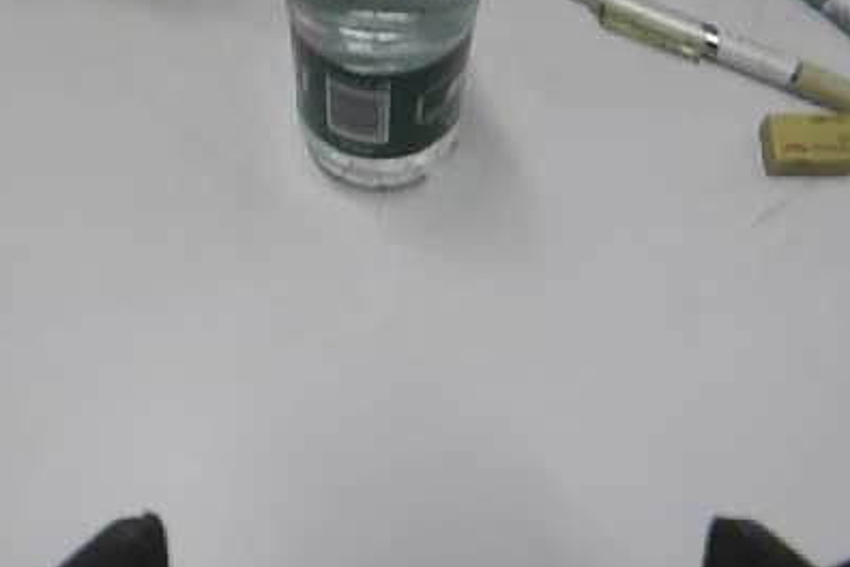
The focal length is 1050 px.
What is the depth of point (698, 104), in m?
0.41
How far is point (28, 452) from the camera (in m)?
0.35
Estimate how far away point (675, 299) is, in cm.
37.6
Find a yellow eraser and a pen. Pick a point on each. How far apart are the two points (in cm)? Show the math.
Yellow eraser: pixel (801, 144), depth ≈ 38.9 cm
Pen: pixel (625, 13), depth ≈ 41.5 cm
Offset across the image ≈ 8.1 cm
Depth offset = 41.5 − 38.9 = 2.6 cm
Total distance = √(offset across the image² + depth offset²) = √(8.1² + 2.6²) = 8.5 cm
